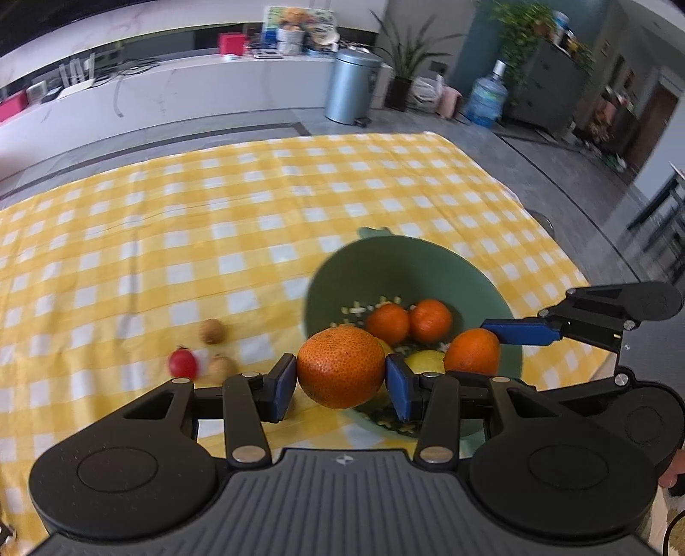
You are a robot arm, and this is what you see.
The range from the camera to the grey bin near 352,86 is 140.7 cm.
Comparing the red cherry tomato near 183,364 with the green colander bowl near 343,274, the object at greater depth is the green colander bowl.
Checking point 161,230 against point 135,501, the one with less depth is point 135,501.
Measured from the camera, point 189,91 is 124.4 cm away.
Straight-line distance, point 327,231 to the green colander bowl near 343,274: 13.4 cm.
